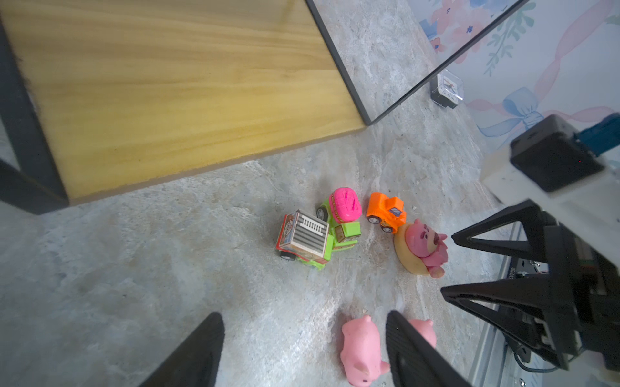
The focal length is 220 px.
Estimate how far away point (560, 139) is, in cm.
12.0
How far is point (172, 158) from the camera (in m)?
0.152
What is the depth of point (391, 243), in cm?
25.3
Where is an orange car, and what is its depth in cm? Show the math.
Location: (386, 213)
Opposite edges: (368, 208), (406, 218)
Size in the image = √((406 - 368)² + (218 - 208)²) = 39 px
Physical size ≈ 4.3 cm
Distance from the camera = focal length · physical size / size in the image = 220 · 4.3 / 39 = 24.3 cm
